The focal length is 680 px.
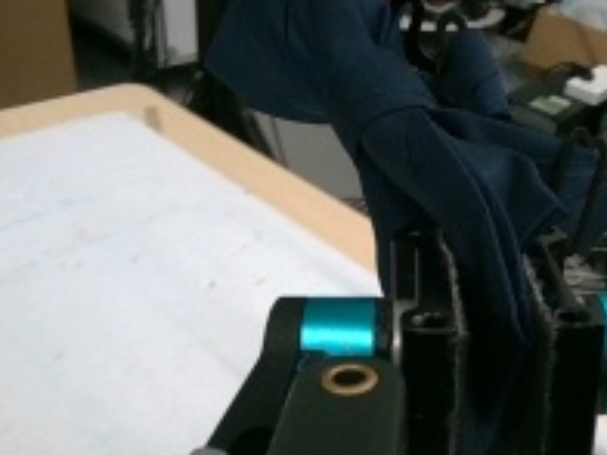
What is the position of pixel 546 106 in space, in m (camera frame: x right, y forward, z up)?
(0.570, 1.525, 0.284)

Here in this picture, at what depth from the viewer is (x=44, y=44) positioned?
6.526 ft

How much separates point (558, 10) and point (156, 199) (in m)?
2.444

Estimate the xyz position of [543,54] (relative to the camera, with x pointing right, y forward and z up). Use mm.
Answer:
(954, 2587, 691)

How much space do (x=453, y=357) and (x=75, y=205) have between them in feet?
1.624

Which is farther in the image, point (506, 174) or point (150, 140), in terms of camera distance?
point (150, 140)

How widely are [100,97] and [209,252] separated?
328 millimetres

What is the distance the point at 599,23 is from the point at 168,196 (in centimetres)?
238.9

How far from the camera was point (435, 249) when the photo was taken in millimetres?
95

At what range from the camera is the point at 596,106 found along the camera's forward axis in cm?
157.9

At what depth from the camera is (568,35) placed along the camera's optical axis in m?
2.461

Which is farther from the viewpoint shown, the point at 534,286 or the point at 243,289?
the point at 243,289

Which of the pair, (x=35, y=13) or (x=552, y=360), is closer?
(x=552, y=360)

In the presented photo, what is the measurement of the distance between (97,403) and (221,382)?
0.064 metres

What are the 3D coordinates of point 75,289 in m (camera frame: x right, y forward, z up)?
(-0.142, 0.452, -0.040)

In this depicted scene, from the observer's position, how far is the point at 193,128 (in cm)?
69.7

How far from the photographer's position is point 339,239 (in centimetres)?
53.8

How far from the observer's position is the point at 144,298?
1.463 feet

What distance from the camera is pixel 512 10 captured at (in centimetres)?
305.0

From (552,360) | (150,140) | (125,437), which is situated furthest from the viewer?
(150,140)

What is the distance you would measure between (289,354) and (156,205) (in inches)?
18.58

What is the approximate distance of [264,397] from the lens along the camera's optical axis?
0.076m

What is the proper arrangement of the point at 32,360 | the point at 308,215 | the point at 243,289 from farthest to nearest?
the point at 308,215 > the point at 243,289 > the point at 32,360
